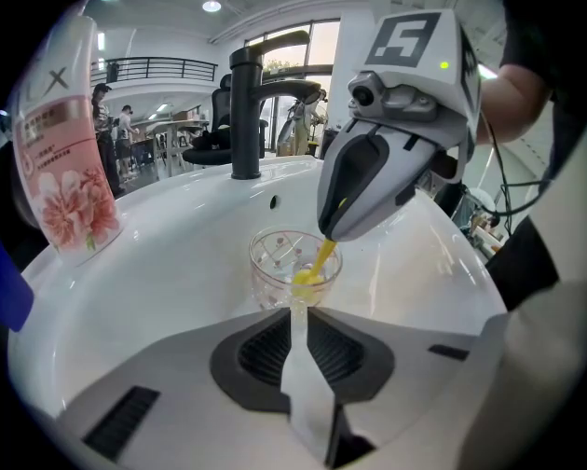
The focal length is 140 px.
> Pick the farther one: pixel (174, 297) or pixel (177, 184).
Pixel (177, 184)
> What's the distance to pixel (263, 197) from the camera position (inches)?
Approx. 7.1 in
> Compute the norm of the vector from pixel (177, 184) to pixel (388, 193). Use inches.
Approx. 9.1 in
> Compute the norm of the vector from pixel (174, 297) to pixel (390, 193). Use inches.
Approx. 7.4 in
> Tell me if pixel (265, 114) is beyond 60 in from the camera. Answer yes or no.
Yes
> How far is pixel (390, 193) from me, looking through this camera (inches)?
Approx. 3.2 in
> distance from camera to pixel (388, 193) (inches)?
Approx. 3.2 in
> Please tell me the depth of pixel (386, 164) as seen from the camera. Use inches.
Approx. 3.2 in
